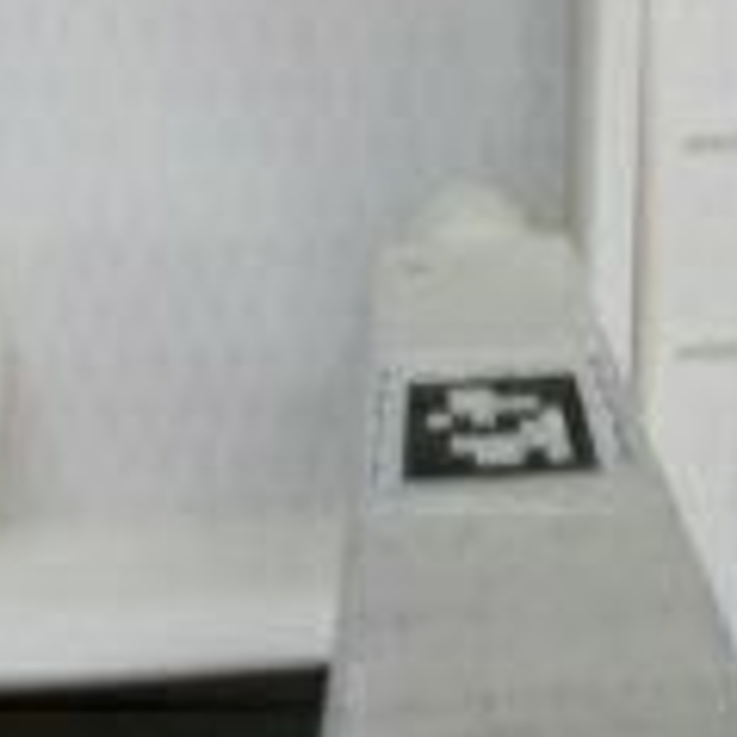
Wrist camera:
What's the distance to point column 622, row 52 from the camera position? Use a full sentence. The camera sees point column 622, row 52 at a depth of 15.2 centimeters.
Is point column 684, row 269 set back farther from the camera than point column 21, row 46? no
How much is the distance from point column 34, row 83 to point column 21, row 46? Use a full sentence. The distance of point column 34, row 83 from point column 21, row 46 is about 0.4 centimeters.
camera to point column 34, row 83 distance pls
Use a full sentence. Measured from the camera, point column 34, row 83 is 18.2 centimeters away.
camera to point column 40, row 40 distance pls
Use a full sentence. In this image, the depth of point column 40, row 40 is roughly 18.1 centimeters.
what is distance of point column 498, row 52 to the camera
Use a full sentence. Point column 498, row 52 lies at roughly 17.8 centimeters from the camera.
